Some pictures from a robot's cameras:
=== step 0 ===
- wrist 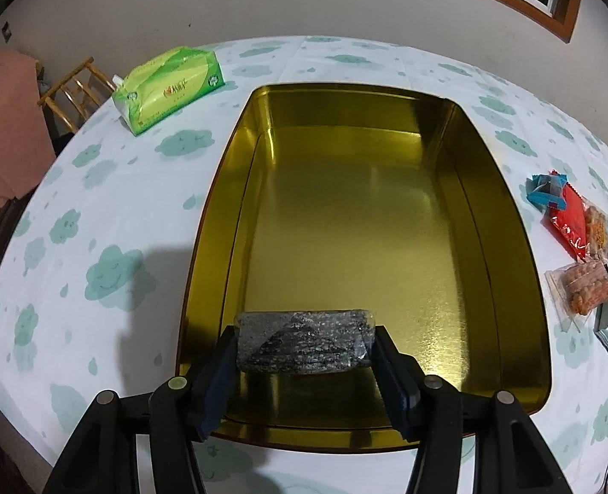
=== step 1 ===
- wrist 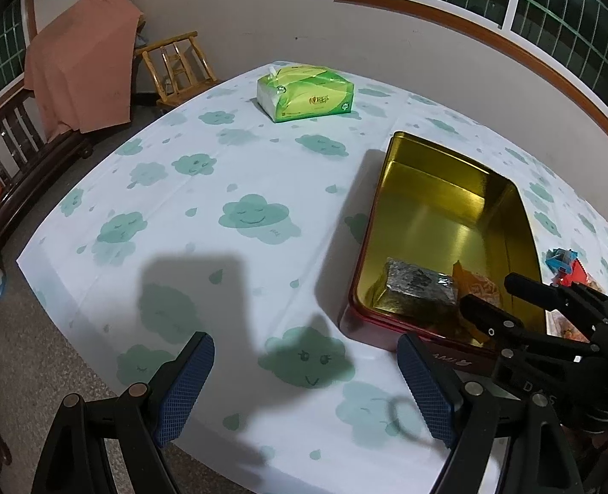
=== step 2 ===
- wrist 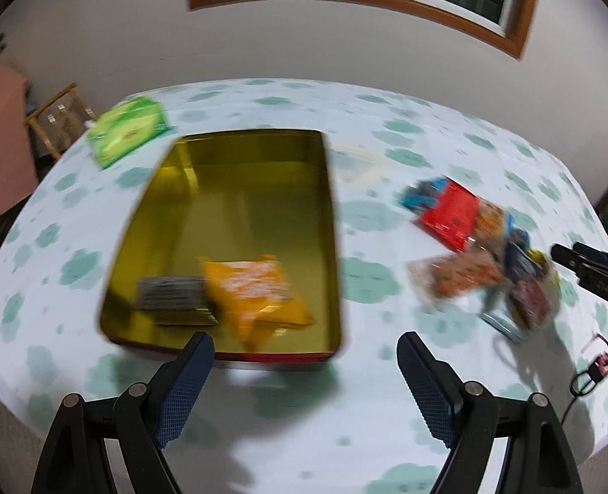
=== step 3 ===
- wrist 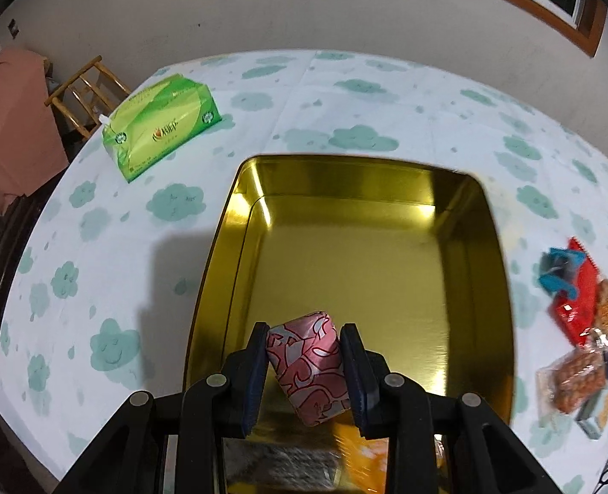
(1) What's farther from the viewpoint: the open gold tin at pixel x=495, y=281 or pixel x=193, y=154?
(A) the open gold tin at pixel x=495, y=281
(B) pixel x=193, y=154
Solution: (B) pixel x=193, y=154
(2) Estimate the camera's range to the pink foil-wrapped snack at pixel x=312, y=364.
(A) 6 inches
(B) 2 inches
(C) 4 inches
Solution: (C) 4 inches
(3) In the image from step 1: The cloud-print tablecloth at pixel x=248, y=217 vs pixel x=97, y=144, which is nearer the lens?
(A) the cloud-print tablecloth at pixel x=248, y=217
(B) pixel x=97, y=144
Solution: (A) the cloud-print tablecloth at pixel x=248, y=217
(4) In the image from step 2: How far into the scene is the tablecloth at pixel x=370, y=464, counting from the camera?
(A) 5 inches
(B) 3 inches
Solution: (A) 5 inches
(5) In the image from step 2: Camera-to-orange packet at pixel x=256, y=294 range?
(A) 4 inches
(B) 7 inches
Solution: (B) 7 inches
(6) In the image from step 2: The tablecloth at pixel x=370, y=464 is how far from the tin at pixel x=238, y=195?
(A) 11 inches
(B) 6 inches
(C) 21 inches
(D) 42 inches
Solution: (A) 11 inches
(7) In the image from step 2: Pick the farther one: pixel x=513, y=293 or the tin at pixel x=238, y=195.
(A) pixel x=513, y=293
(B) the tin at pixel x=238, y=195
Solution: (B) the tin at pixel x=238, y=195
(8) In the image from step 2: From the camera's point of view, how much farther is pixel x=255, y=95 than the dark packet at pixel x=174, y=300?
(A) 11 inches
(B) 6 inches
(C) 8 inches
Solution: (A) 11 inches
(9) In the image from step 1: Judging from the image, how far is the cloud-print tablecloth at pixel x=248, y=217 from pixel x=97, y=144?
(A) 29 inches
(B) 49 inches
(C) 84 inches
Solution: (C) 84 inches
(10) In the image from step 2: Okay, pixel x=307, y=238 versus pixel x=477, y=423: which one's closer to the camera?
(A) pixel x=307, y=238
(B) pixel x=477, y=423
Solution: (B) pixel x=477, y=423
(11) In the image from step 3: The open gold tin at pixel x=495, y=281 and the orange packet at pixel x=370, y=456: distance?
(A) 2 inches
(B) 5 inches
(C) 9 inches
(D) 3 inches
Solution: (B) 5 inches
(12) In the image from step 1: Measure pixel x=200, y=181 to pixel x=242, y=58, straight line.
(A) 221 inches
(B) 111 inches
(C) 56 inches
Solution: (C) 56 inches
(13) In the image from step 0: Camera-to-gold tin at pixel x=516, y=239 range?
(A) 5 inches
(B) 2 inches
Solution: (A) 5 inches
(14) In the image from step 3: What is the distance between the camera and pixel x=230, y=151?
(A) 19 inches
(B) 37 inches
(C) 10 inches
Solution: (C) 10 inches
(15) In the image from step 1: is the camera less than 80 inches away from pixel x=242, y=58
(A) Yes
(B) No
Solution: (A) Yes
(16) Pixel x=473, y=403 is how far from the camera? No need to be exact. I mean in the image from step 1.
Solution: 2 inches
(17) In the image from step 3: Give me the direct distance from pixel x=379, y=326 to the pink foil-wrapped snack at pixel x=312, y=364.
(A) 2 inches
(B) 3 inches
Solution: (B) 3 inches
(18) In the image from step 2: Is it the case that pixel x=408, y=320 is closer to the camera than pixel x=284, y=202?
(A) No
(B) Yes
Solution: (B) Yes
